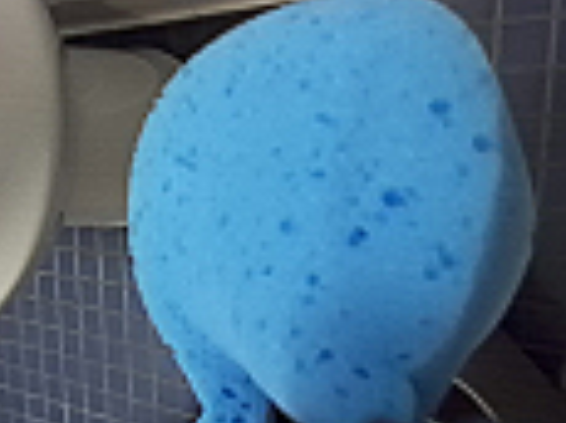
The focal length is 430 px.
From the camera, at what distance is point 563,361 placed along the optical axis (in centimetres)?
50.5

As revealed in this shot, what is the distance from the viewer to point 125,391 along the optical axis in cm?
72.8

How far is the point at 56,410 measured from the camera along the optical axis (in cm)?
78.8

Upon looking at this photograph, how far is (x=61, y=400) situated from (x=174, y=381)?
0.906 ft

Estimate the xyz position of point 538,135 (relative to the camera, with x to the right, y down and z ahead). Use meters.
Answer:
(0.279, -0.083, 0.497)

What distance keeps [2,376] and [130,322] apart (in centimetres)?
37.6

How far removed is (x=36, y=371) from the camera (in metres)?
0.80

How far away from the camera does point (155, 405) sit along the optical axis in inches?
27.94

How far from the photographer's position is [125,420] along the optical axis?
2.412ft

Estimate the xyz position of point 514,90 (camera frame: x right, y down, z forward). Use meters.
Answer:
(0.249, -0.130, 0.490)

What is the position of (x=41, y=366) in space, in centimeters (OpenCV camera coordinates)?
(-46.9, 30.2, 78.9)

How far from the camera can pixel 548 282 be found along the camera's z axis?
50.1cm

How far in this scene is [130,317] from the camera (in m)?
0.71

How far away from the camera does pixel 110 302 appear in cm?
71.6
